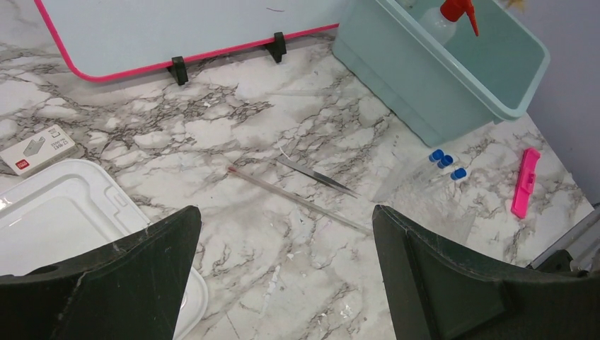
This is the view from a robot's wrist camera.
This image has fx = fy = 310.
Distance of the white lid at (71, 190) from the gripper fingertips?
27 cm
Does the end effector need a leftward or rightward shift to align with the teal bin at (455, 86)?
Right
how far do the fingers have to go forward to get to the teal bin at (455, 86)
26 cm
